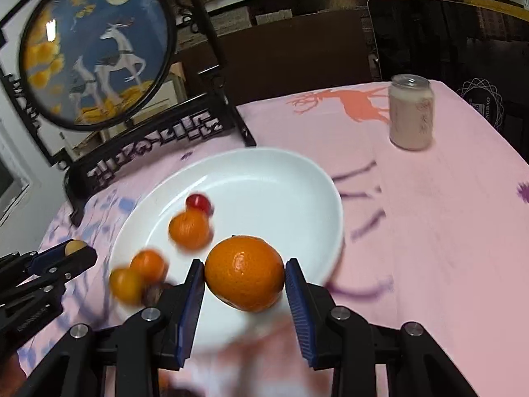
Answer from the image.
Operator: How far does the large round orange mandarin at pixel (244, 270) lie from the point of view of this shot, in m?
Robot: 0.108 m.
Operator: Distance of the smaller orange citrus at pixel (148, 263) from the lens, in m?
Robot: 0.236 m.
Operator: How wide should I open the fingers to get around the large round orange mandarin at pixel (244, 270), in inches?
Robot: 1.5 in.
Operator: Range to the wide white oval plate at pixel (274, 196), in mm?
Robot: 289 mm.
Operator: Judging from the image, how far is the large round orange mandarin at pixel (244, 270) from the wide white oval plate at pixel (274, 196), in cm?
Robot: 18.8 cm.
